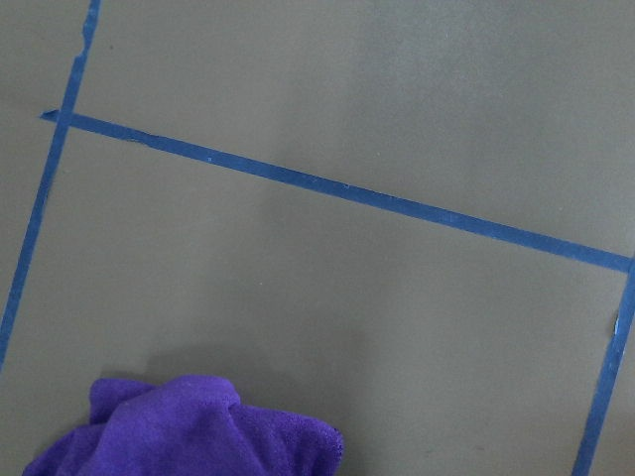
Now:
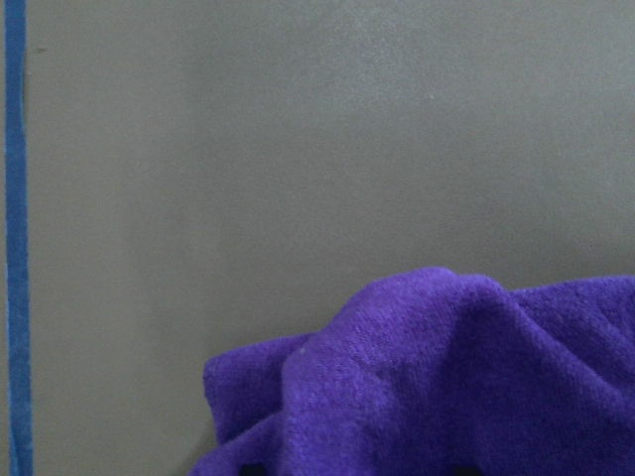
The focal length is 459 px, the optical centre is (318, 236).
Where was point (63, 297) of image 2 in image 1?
[37, 314]
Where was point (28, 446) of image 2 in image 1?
out of view
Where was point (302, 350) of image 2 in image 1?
[126, 403]
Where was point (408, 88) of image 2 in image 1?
[250, 272]
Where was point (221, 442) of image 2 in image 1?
[90, 421]
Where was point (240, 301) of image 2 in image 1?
[126, 351]
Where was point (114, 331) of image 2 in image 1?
[58, 342]
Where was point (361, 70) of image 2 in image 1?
[230, 253]
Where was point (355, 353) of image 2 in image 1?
[145, 414]
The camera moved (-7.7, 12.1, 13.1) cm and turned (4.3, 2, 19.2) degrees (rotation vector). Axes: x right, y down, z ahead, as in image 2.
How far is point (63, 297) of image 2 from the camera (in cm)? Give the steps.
In image 1: (37, 314)
Lens distortion: small
Without the rotation = (37, 314) rotated by (-4.3, -2, -19.2) degrees = (57, 447)
Disparity in y = 447 - 297 = 150 px
Pixels from centre = 447 - 236 = 211 px
Depth = (focal length * move down - pixels from centre * move ahead) / disparity = (459 * 12.1 - 211 * 13.1) / 150 = (5553.9 - 2764.1) / 150 = 2789.8 / 150 = 18.6 cm
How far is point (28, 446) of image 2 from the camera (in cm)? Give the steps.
In image 1: out of view, so can't triangulate
Depth by eye ~ 18.4 cm
